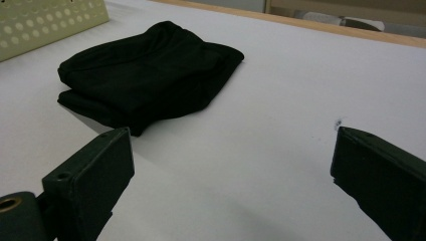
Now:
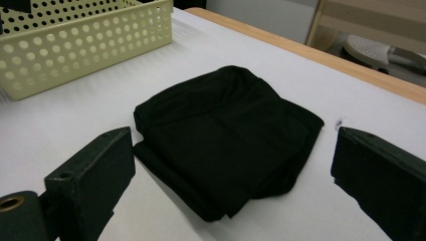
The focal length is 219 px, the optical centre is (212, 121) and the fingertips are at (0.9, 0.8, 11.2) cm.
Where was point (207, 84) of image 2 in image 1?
[133, 39]
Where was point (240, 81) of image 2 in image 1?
[164, 33]
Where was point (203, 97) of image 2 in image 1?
[127, 48]
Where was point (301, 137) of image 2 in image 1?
[213, 60]
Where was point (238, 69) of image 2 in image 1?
[163, 23]
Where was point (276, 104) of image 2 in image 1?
[195, 43]
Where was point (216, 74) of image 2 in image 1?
[145, 32]
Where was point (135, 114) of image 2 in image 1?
[59, 70]
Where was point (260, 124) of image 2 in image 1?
[179, 59]
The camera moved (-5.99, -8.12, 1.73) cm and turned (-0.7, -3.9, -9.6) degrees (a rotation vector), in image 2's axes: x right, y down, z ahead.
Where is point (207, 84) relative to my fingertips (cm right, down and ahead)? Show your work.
In image 1: (133, 39)
Lens distortion: small
With the camera's turn undone = (133, 39) rotated by (0.7, 3.9, 9.6) degrees = (164, 27)
Shift in y = 27 − 84 = -57 px
Pixels from centre = 27 − 121 = -94 px
Depth = (focal length × move down − pixels from centre × move ahead) / shift = (219 × (-8.12) − (-94) × 1.73) / (-57) = (-1778.28 − (-162.62)) / (-57) = -1615.66 / (-57) = 28.3 cm
Right of the camera = (x − centre x) × depth / focal length = (207 − 212) × 28.3 / 219 = -0.6 cm
Down from the camera = (y − centre y) × depth / focal length = (84 − 121) × 28.3 / 219 = -4.8 cm
From the fingertips = (right, down, depth) − fingertips = (-0.6, -4.8, 28.3) − (0.9, 0.8, 11.2) = (-1.5, -5.6, 17.1) cm
Between the fingers? no
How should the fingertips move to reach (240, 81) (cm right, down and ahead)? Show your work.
In image 1: (164, 33)
Lens distortion: small
With the camera's turn undone = (164, 33) rotated by (0.7, 3.9, 9.6) degrees = (195, 25)
Shift in y = 25 − 81 = -56 px
Pixels from centre = 25 − 121 = -96 px
Depth = (focal length × move down − pixels from centre × move ahead) / shift = (219 × (-8.12) − (-96) × 1.73) / (-56) = (-1778.28 − (-166.08)) / (-56) = -1612.2 / (-56) = 28.8 cm
Right of the camera = (x − centre x) × depth / focal length = (240 − 212) × 28.8 / 219 = 3.7 cm
Down from the camera = (y − centre y) × depth / focal length = (81 − 121) × 28.8 / 219 = -5.3 cm
From the fingertips = (right, down, depth) − fingertips = (3.7, -5.3, 28.8) − (0.9, 0.8, 11.2) = (2.8, -6.1, 17.6) cm
Between the fingers? no
